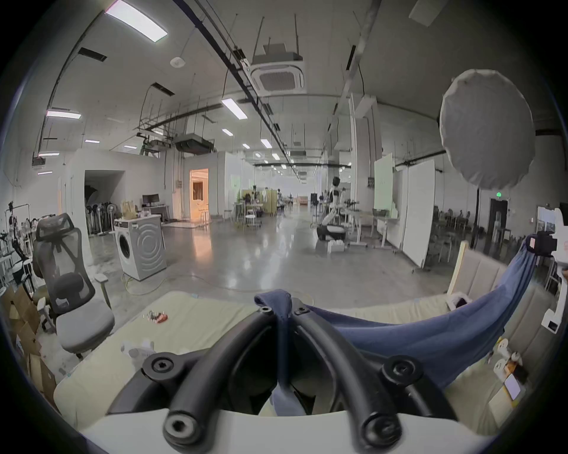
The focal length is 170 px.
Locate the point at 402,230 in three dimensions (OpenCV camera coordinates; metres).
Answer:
(2.455, 0.061, 2.936)

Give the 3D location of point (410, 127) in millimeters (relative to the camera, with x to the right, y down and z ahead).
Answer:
(5079, -4062, 4719)

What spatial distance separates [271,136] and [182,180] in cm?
447.9

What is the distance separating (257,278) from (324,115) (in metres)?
7.071

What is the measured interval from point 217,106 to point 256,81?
213.2 centimetres

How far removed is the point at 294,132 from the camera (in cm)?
712.0

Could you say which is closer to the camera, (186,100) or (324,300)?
(324,300)

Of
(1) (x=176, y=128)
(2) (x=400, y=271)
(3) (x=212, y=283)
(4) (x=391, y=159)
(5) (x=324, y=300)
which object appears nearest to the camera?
(5) (x=324, y=300)

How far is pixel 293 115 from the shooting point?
246.29 inches

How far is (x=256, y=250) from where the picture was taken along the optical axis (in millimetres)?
3361

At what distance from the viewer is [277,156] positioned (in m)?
7.178

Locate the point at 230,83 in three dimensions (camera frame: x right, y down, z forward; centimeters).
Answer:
(-165.4, -447.7, 378.9)

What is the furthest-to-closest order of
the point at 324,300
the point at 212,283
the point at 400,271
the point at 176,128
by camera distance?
the point at 176,128 → the point at 400,271 → the point at 212,283 → the point at 324,300

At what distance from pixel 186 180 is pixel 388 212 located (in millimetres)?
7627

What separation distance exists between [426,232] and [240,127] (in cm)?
766.6

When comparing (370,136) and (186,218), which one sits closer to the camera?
(370,136)

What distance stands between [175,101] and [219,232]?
5.583m

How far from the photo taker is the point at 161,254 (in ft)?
6.768

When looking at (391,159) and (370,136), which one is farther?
(370,136)

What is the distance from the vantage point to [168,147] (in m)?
5.538

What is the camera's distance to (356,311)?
2.628ft

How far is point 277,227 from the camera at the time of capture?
18.236 ft

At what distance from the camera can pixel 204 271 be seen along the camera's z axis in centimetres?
232.0
